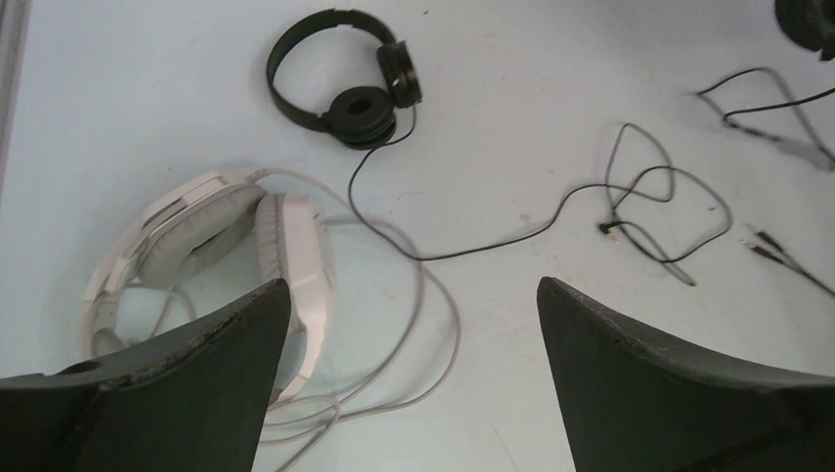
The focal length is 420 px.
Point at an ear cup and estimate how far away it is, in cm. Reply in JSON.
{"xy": [360, 120], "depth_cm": 42.2}
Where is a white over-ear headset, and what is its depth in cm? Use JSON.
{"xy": [192, 226], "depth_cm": 30.8}
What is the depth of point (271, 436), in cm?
35.0
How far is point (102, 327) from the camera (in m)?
0.323
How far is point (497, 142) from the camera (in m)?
0.489
